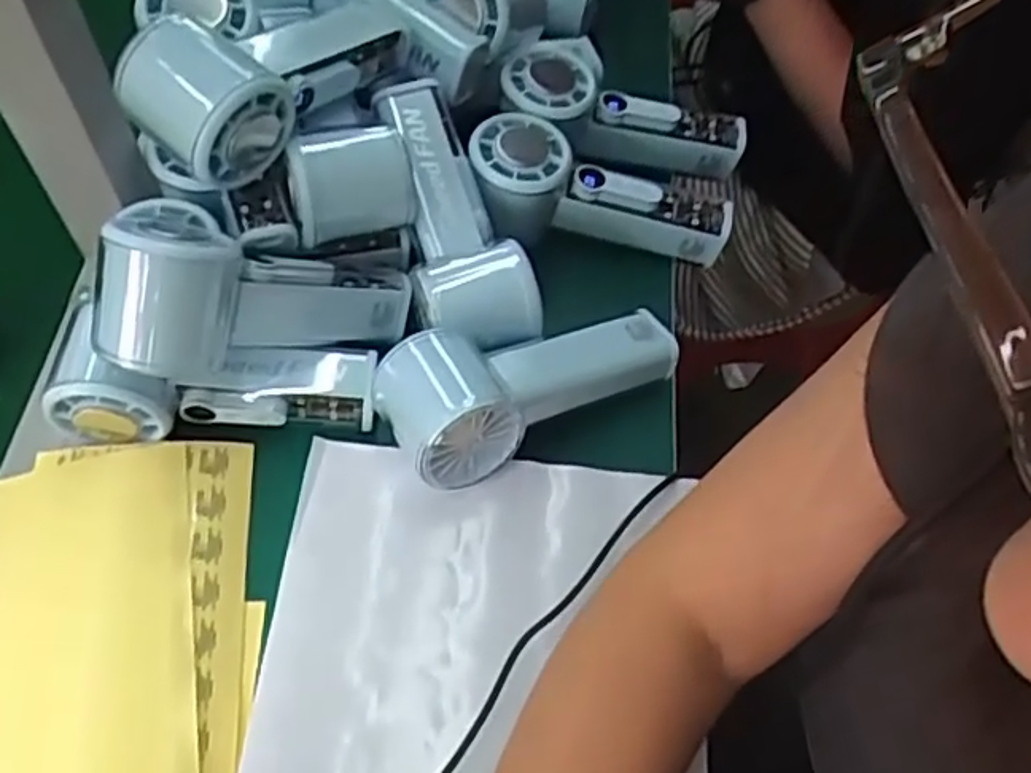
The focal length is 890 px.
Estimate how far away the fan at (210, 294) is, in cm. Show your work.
Edge pixels: (96, 276), (404, 328)
Real size ≈ 15.2 cm
Apparent size = √((404 − 96)² + (328 − 276)²) = 312 px
Depth = focal length × real size ÷ apparent size = 890 × 15.2 ÷ 312 = 43.4 cm
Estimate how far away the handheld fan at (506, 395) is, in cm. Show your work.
Edge pixels: (398, 446), (648, 310)
Real size ≈ 14.3 cm
Apparent size = √((648 − 398)² + (446 − 310)²) = 285 px
Depth = focal length × real size ÷ apparent size = 890 × 14.3 ÷ 285 = 44.7 cm
